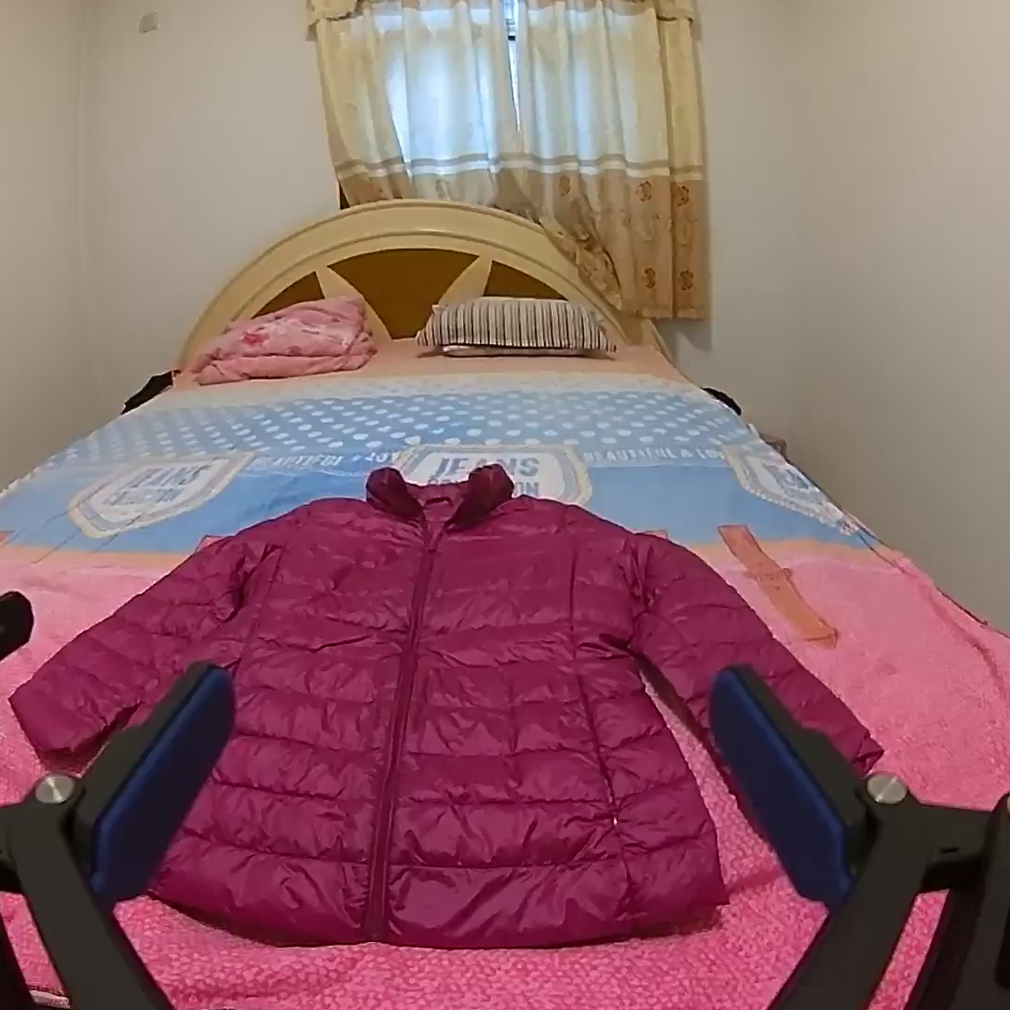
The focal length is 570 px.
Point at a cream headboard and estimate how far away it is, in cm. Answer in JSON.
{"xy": [408, 257], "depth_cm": 194.7}
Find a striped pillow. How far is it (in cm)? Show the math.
Location: (485, 324)
Edge pixels: (426, 326), (602, 326)
Span in the image = 602 − 426 = 176 px
True span ≈ 55.5 cm
Depth = focal length × true span / span in the image = 570 × 55.5 / 176 = 179.7 cm
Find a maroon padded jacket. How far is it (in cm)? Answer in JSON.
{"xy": [449, 757], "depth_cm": 37.9}
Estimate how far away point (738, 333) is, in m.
1.99
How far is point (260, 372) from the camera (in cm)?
163.5
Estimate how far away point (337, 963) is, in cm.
24.5
